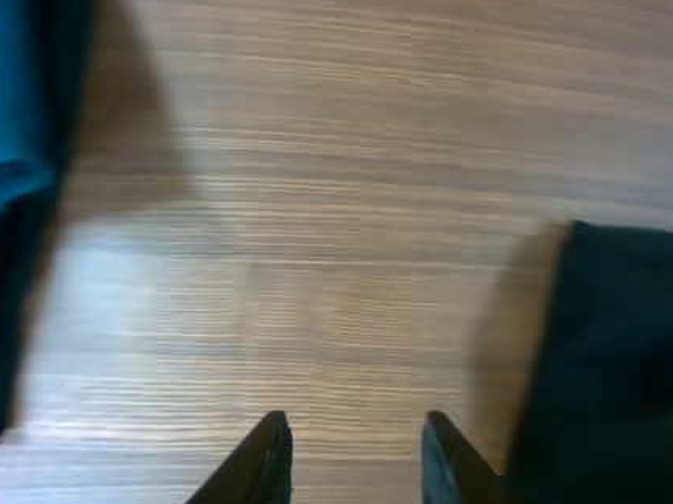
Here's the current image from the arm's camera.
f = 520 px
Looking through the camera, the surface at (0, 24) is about 7.9in away.
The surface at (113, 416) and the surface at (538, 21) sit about 12.7in from each other.
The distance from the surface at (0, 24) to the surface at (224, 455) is 8.6in.
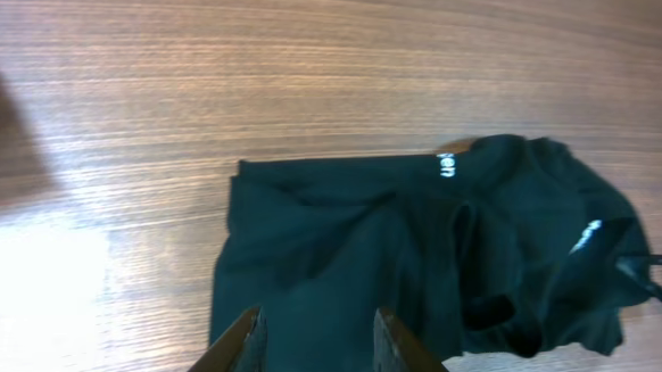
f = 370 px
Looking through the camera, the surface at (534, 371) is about 13.3in away.
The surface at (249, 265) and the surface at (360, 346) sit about 3.8in from each other.
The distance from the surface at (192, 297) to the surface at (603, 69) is 18.4in.
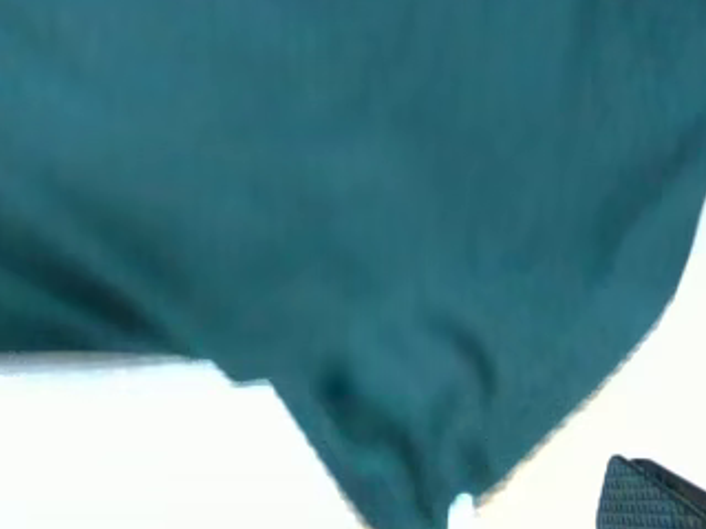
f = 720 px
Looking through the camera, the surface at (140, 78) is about 12.7in away.
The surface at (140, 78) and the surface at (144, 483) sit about 8.5in from each other.
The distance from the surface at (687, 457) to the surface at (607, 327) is 2.7in.
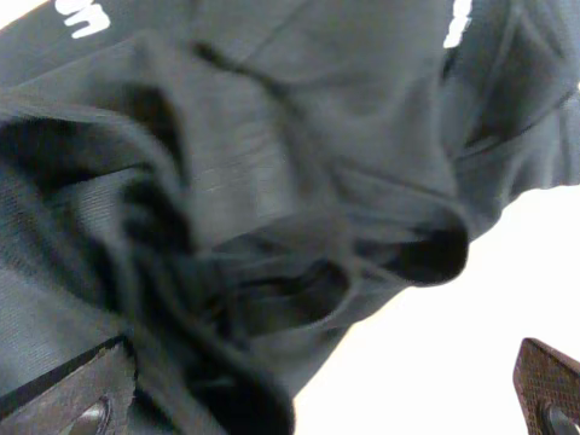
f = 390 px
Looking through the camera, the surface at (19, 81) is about 5.4in away.
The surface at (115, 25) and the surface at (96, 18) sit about 0.2in from each other.
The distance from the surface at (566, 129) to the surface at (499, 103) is 1.3in.
